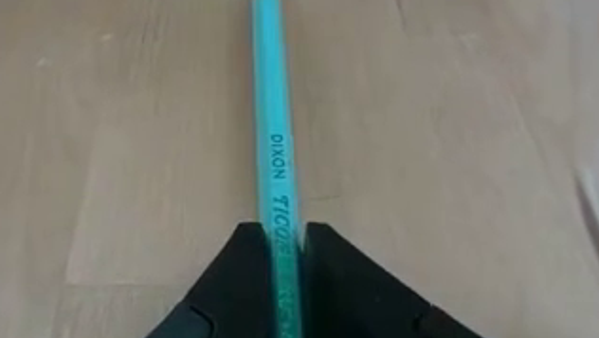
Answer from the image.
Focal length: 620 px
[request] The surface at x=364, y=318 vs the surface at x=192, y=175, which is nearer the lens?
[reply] Going with the surface at x=364, y=318.
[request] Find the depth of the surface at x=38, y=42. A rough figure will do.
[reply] It's about 14 centimeters away.
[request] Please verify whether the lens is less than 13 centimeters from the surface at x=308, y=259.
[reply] Yes.
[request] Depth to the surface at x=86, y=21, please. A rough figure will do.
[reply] 15 centimeters or so.
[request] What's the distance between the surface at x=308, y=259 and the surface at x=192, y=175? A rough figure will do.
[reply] 4 centimeters
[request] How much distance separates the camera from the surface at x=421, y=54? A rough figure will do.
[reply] Roughly 15 centimeters from the viewpoint.
